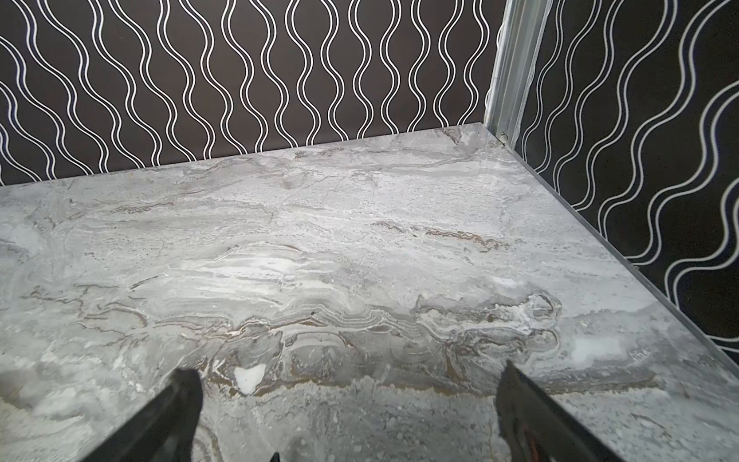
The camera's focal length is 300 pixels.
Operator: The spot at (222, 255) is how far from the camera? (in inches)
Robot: 11.2 inches.
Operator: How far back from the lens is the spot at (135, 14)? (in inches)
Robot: 13.1 inches.
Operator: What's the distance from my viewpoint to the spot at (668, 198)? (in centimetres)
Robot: 26.2 centimetres.
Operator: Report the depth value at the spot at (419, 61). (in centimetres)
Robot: 40.6 centimetres.
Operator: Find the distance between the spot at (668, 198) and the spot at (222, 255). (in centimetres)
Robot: 39.6 centimetres.
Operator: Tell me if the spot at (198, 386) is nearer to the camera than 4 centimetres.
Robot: No.
